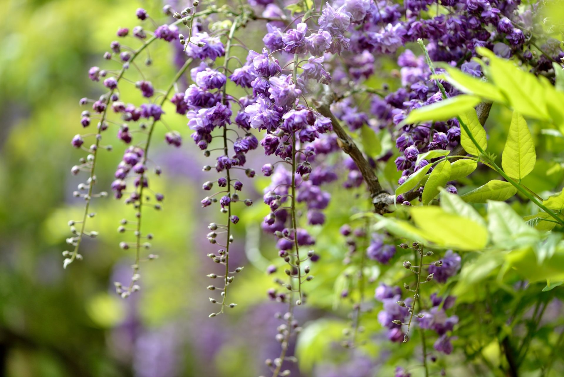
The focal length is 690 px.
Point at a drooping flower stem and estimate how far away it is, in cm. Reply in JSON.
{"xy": [226, 152], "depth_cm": 65.3}
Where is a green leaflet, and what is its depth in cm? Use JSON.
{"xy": [450, 228], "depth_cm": 44.3}
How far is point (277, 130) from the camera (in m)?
0.590
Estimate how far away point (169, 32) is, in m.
0.712
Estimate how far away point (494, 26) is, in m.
0.660
